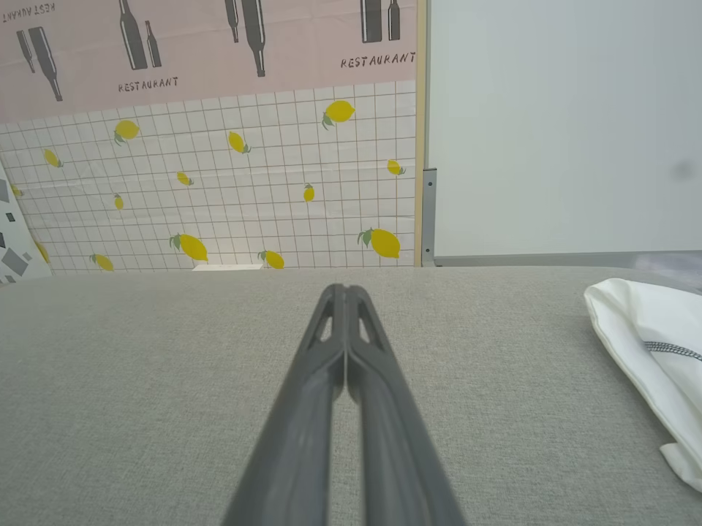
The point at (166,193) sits 101.4 cm from the camera.
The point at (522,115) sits 97.1 cm from the camera.
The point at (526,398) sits 28.2 cm from the camera.
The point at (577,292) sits 42.8 cm from the camera.
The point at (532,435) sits 25.4 cm from the camera.
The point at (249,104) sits 89.4 cm from the camera.
